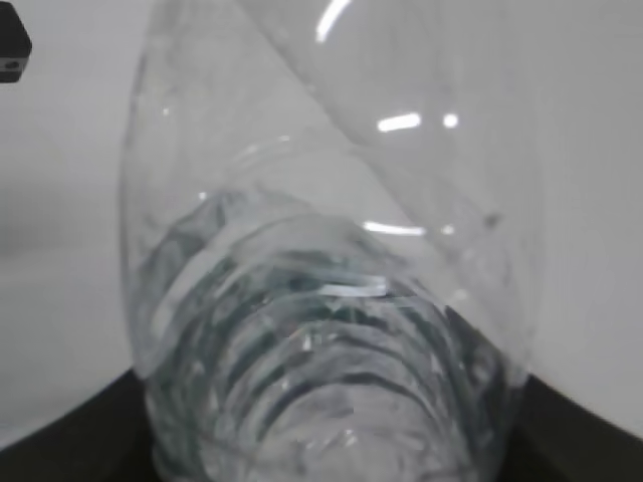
Input: Judging by depth only, is the spot at (x=552, y=285) nearer to the viewer than the spot at (x=29, y=118)? True or false?
Output: False.
Input: Find the distance between the spot at (x=16, y=223) and the camera. (Unit: m) Answer in a sentence.
Output: The estimated depth of the spot at (x=16, y=223) from the camera is 0.267 meters.
Input: distance camera the spot at (x=36, y=151)
(Unit: m) Answer in a sentence.
Output: The estimated depth of the spot at (x=36, y=151) from the camera is 0.306 meters.
Input: distance from camera to the spot at (x=626, y=358)? (Unit: m) Answer in a sentence.
Output: The spot at (x=626, y=358) is at a depth of 0.432 meters.
Input: How far does the spot at (x=552, y=285) sit from the spot at (x=29, y=118)? (Unit: m) Answer in a sentence.
Output: A straight line from the spot at (x=29, y=118) to the spot at (x=552, y=285) would be 0.443 meters long.
Input: Quick sanity check: the spot at (x=523, y=39) more than 0.8 meters out from the camera? True or false?
Output: False.
